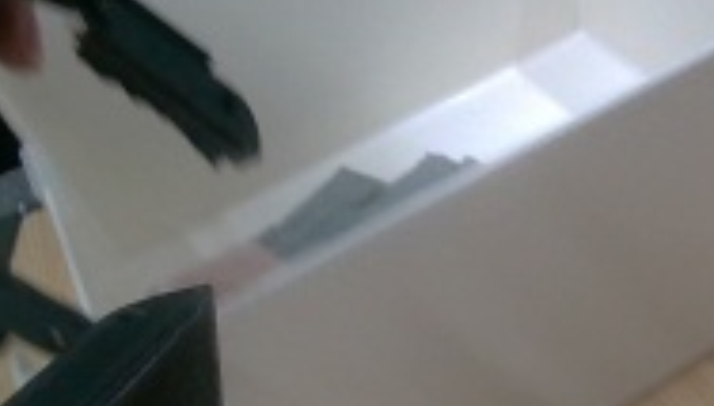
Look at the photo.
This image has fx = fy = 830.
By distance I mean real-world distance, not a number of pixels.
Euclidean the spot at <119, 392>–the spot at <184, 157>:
32.5 centimeters
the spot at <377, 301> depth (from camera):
20.2 centimeters
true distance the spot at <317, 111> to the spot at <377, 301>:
22.7 centimeters
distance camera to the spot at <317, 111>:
41.7 centimeters
